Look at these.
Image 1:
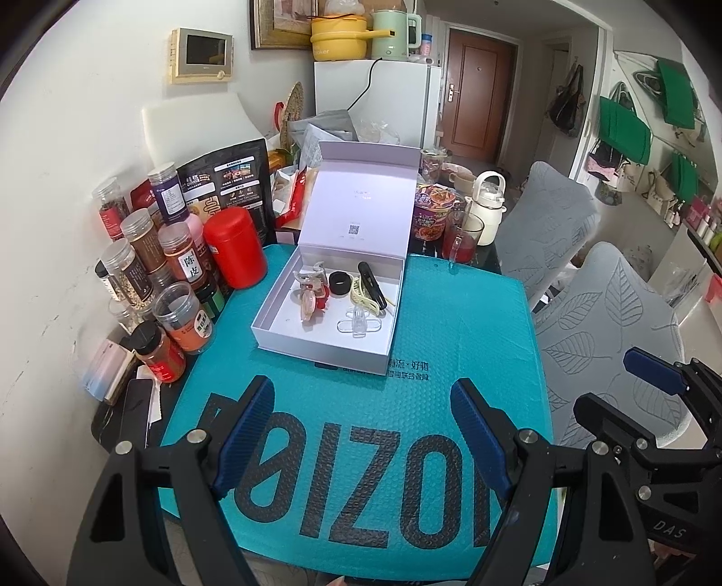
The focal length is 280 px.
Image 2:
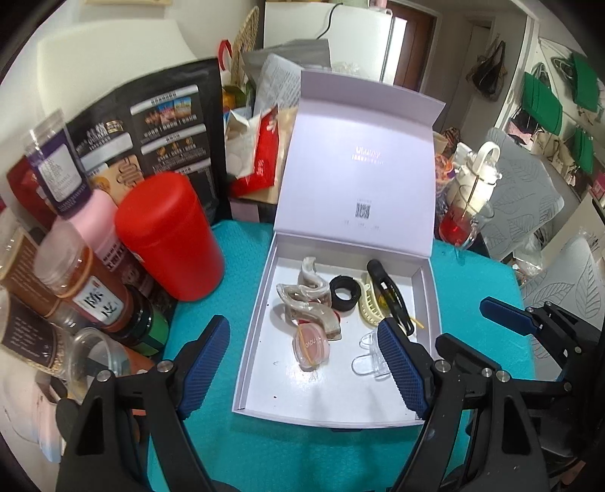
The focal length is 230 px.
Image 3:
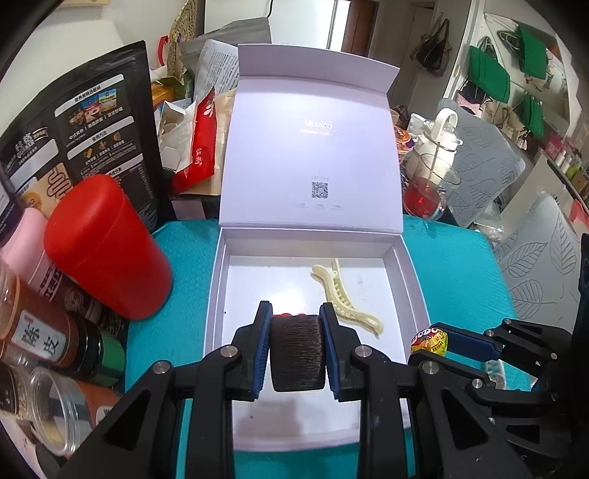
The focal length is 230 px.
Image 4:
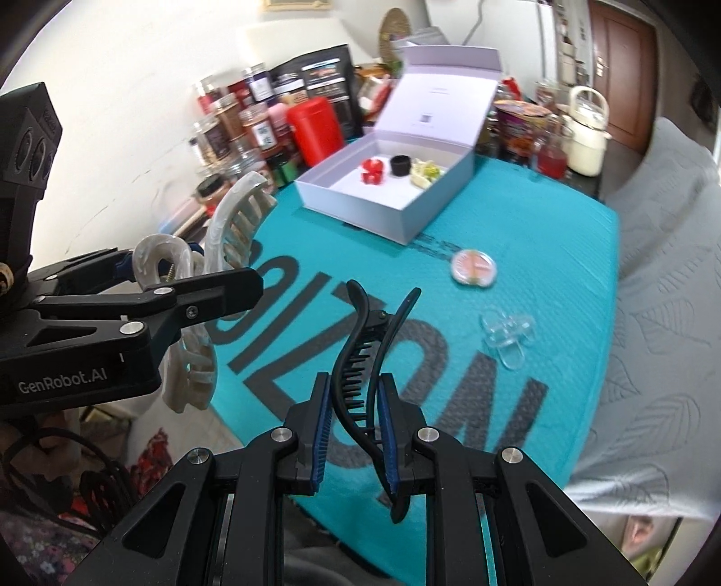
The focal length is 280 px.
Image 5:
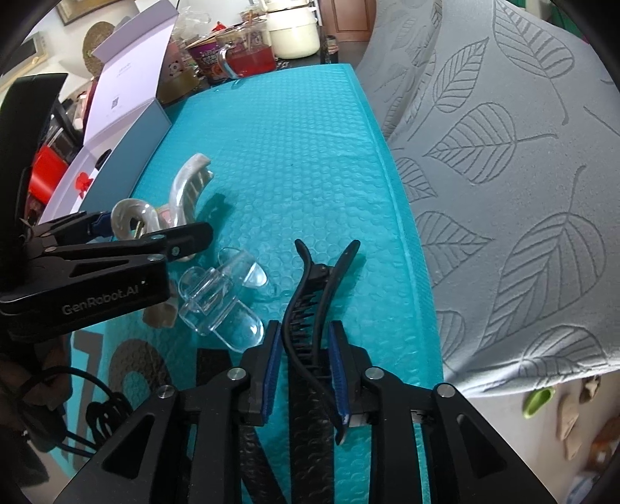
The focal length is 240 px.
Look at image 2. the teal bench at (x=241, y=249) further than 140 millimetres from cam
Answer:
yes
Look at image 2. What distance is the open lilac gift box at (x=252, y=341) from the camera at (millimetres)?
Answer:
Looks like 241 millimetres.
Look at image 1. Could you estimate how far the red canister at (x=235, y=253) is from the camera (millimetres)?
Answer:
490 millimetres from the camera.
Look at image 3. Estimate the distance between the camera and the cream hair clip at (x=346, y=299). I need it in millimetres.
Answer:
254 millimetres or so.
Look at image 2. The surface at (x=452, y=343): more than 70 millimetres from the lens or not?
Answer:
yes
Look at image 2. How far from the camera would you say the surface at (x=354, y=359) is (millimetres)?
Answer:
264 millimetres.
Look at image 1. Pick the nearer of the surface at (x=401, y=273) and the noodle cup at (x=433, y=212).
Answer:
The surface at (x=401, y=273), by the look of it.
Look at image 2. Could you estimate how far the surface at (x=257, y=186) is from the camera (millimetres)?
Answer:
Depth: 312 millimetres.
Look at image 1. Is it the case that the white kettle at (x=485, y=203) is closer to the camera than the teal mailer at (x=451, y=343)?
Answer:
no
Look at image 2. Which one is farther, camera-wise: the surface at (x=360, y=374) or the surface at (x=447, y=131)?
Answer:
I think the surface at (x=447, y=131).
